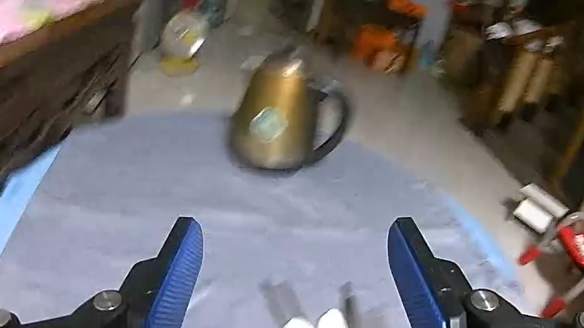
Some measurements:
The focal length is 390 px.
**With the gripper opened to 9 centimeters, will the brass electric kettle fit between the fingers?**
No.

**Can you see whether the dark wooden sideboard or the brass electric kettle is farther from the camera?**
The brass electric kettle is the farther one.

